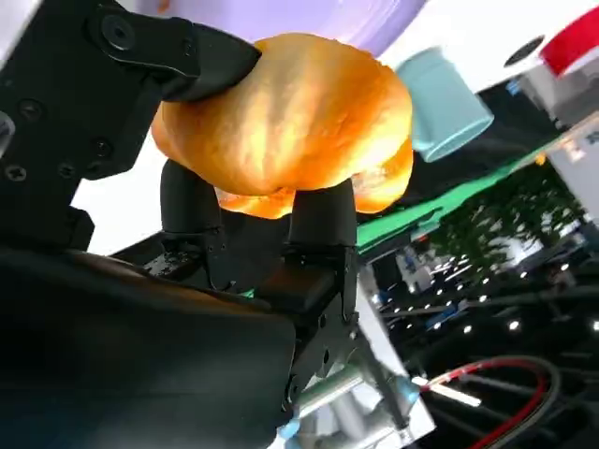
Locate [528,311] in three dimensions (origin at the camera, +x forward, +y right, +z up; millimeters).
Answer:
(4374, 2751, -1011)

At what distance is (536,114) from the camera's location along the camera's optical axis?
898 millimetres

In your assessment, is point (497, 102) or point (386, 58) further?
point (497, 102)

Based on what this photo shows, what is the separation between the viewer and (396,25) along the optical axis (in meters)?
0.263

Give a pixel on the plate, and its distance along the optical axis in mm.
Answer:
(282, 14), 227 mm

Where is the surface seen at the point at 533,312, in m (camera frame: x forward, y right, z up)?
(4.342, 2.798, -1.015)

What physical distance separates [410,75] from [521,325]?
4993mm

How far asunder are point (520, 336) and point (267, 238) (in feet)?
15.455

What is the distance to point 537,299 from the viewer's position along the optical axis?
430.2 centimetres

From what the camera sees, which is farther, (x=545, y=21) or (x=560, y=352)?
(x=560, y=352)

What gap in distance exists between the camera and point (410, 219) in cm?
95.6

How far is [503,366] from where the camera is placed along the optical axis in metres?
4.520

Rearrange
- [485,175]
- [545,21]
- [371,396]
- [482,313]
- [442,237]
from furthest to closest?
[482,313]
[442,237]
[371,396]
[485,175]
[545,21]

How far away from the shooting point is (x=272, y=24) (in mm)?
231

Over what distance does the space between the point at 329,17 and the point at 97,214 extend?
28.4cm

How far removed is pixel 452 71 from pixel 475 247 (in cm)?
356.3

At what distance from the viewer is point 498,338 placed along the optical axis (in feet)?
15.012

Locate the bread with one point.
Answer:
(291, 123)

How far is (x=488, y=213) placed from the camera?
3.421 m
